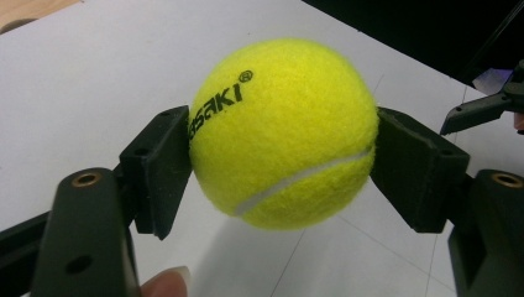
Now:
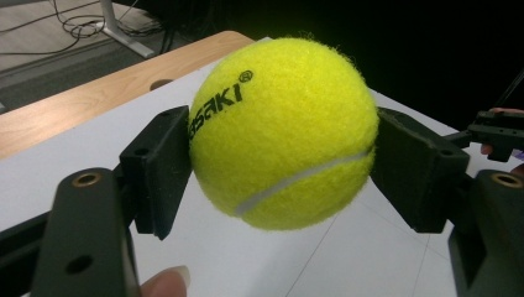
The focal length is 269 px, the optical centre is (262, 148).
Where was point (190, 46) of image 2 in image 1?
out of view
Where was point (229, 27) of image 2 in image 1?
out of view
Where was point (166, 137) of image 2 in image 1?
on the gripper
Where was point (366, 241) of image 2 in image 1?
[342, 283]
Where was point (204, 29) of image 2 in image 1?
out of view
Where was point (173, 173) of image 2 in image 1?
on the gripper
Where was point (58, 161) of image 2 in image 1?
out of view
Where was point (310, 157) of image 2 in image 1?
moved
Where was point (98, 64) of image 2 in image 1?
out of view
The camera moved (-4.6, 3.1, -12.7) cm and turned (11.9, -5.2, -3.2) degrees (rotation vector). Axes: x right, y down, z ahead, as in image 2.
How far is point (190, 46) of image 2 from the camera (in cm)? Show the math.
Same point in image 1: out of view, so can't triangulate
Depth by eye ≈ 53.9 cm
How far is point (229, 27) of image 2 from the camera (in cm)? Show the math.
Same point in image 1: out of view, so can't triangulate
Depth by eye ≈ 154.1 cm
